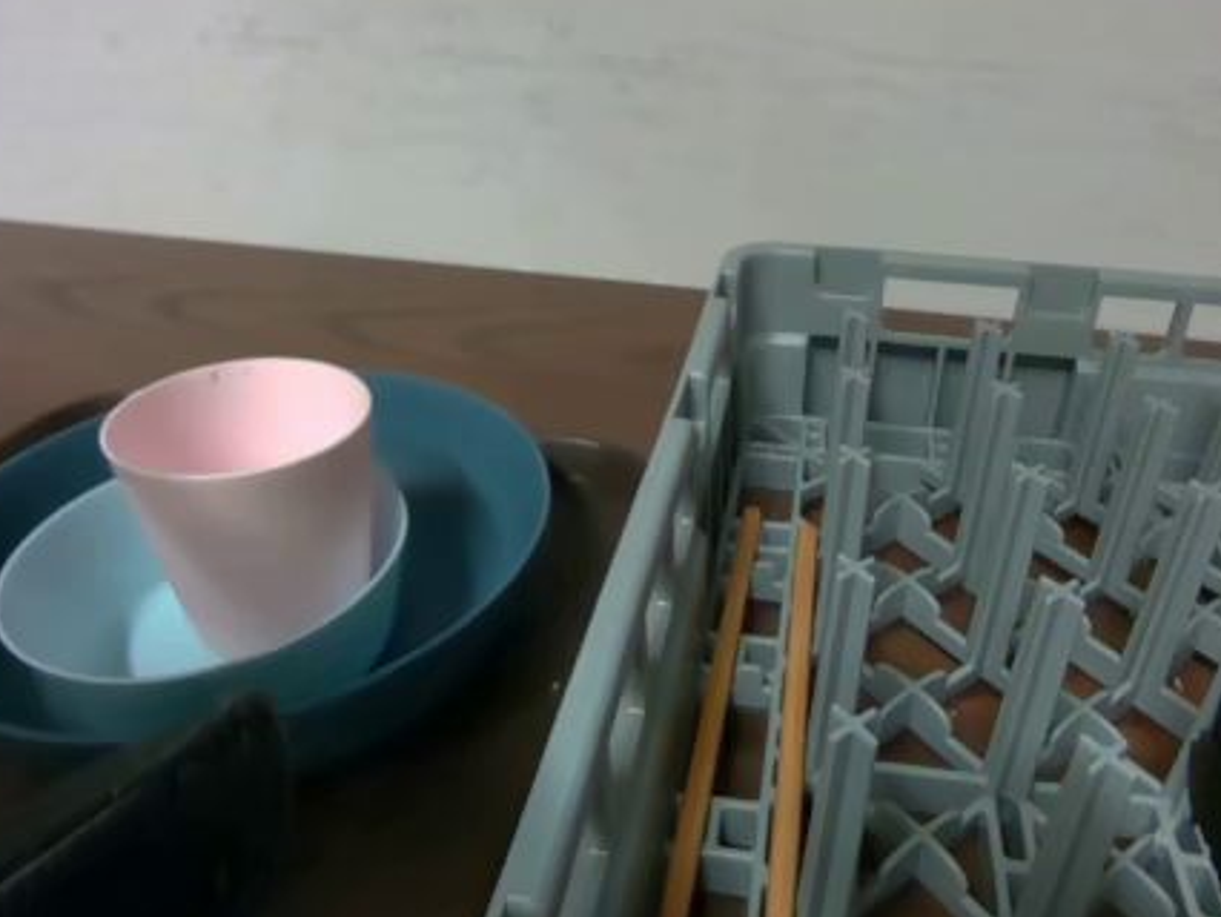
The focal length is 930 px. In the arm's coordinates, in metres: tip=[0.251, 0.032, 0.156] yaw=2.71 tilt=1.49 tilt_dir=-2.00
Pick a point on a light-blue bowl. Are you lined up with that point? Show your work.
Light-blue bowl: at (90, 620)
Going straight down, the gripper lands: below the picture
Gap right in the picture: about -0.210 m
Gap up in the picture: about 0.166 m
Picture right, in the arm's axes = (cos(yaw), sin(yaw)) = (cos(2.71), sin(2.71)) = (-0.908, 0.418)
Picture up, in the arm's axes = (-sin(yaw), cos(yaw)) = (-0.418, -0.908)
Move = gap right * picture right + gap up * picture up = -0.210 * (-0.908, 0.418) + 0.166 * (-0.418, -0.908) = (0.121, -0.239) m
Goal = tip + move = (0.251, 0.032) + (0.121, -0.239) = (0.372, -0.207) m
Distance to move = sqrt(0.121^2 + (-0.239)^2) = 0.268 m
Lined up (within 0.02 m)? 0.268 >= 0.02, so no
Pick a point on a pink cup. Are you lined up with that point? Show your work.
Pink cup: at (236, 445)
Going straight down, the gripper lands: below the picture
Gap right in the picture: about -0.168 m
Gap up in the picture: about 0.204 m
Picture right, in the arm's axes = (cos(yaw), sin(yaw)) = (cos(2.71), sin(2.71)) = (-0.908, 0.418)
Picture up, in the arm's axes = (-sin(yaw), cos(yaw)) = (-0.418, -0.908)
Move = gap right * picture right + gap up * picture up = -0.168 * (-0.908, 0.418) + 0.204 * (-0.418, -0.908) = (0.067, -0.255) m
Goal = tip + move = (0.251, 0.032) + (0.067, -0.255) = (0.318, -0.223) m
Distance to move = sqrt(0.067^2 + (-0.255)^2) = 0.264 m
Lined up (within 0.02 m)? 0.264 >= 0.02, so no
